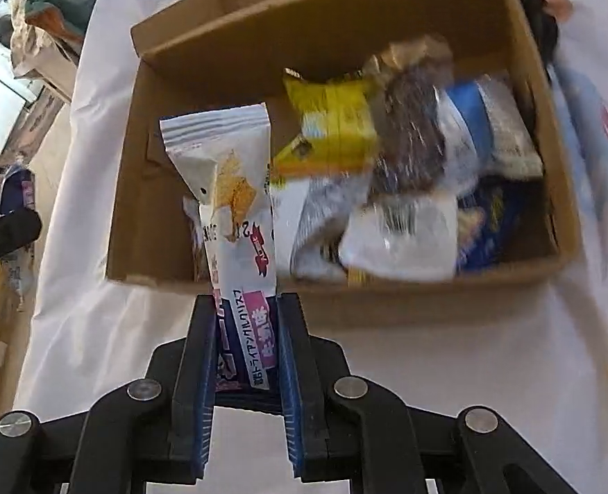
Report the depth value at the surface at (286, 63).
31 centimetres
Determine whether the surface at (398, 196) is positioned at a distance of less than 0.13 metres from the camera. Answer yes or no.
No
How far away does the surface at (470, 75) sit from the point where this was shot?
29 centimetres
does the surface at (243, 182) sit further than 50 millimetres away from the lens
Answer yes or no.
Yes
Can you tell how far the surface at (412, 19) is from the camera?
26 centimetres
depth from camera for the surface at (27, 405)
38 centimetres
